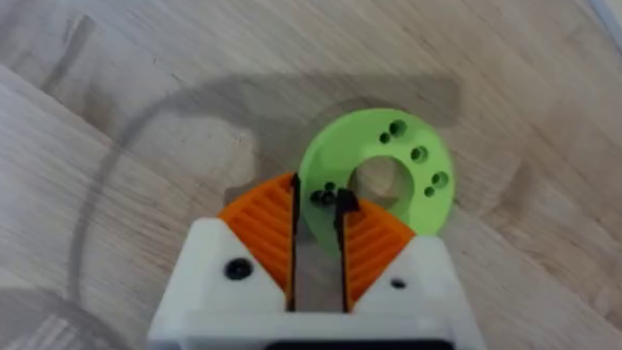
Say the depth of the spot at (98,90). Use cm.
Around 20.5cm.
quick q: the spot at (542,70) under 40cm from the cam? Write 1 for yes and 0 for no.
1
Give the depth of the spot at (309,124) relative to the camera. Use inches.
Around 8.7in.
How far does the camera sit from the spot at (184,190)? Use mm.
Around 217mm.
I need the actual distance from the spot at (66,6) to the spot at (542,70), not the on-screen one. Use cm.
Around 27.1cm.
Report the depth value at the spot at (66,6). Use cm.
Around 19.8cm.
